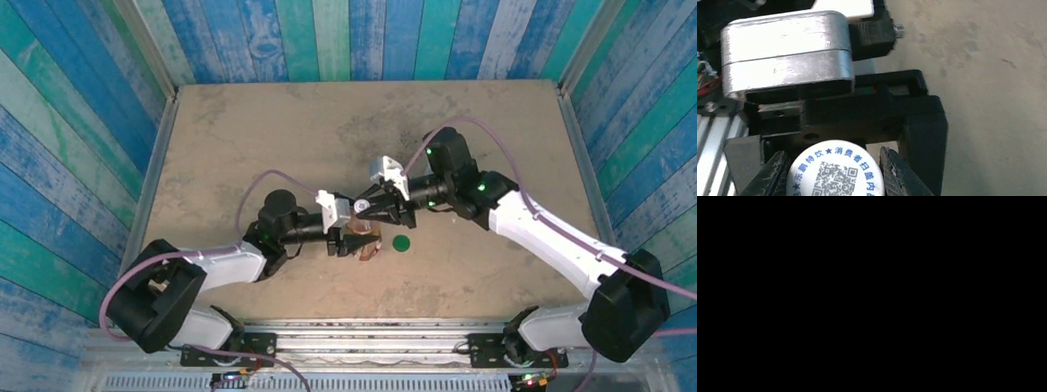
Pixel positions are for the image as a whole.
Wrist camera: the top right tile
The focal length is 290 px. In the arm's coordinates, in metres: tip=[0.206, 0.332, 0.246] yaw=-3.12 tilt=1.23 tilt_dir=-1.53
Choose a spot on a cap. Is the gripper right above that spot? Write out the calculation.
Cap: at (833, 189)
Spot straight below the gripper: (836, 165)
Error right in the picture ≈ 0.000 m
Error up in the picture ≈ -0.011 m
Picture right, in the arm's axes = (cos(yaw), sin(yaw)) = (cos(-3.12), sin(-3.12)) = (-1.000, -0.022)
Picture up, in the arm's axes = (-sin(yaw), cos(yaw)) = (0.022, -1.000)
Move = error right × picture right + error up × picture up = 0.000 × (-1.000, -0.022) + (-0.011) × (0.022, -1.000) = (0.000, 0.011) m
Goal = tip + move = (0.206, 0.332) + (0.000, 0.011) = (0.206, 0.343) m
Length of the move = √(0.000² + 0.011²) = 0.011 m
Lined up (within 0.02 m)? 0.011 < 0.02, so yes
